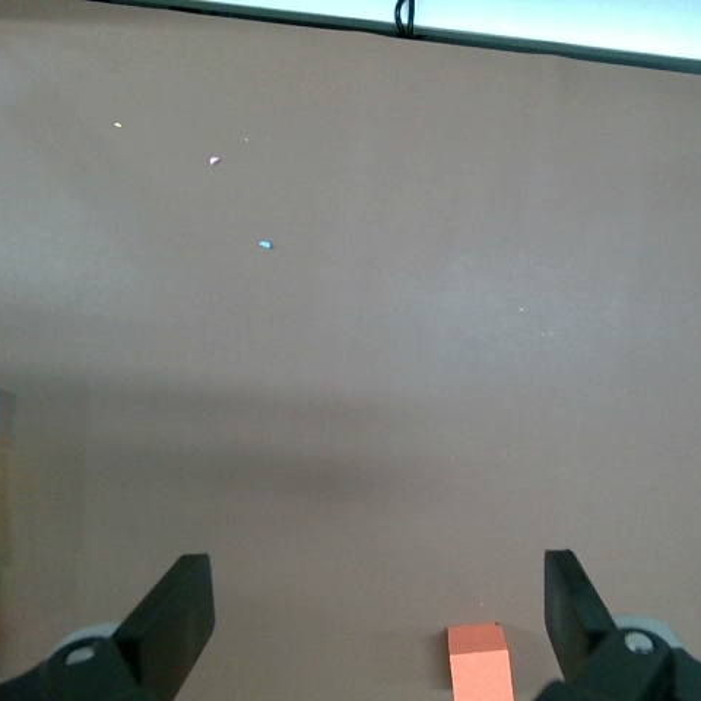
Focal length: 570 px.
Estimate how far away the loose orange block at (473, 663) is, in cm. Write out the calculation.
Physical size ≈ 6.1 cm
Edge pixels: (450, 666), (510, 660)
Size in pixels = √((510 − 450)² + (666 − 660)²) = 60 px
Depth = focal length × physical size / size in pixels = 570 × 6.1 / 60 = 58.0 cm
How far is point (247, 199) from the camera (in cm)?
61.3
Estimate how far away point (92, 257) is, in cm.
61.4
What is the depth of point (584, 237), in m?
0.618
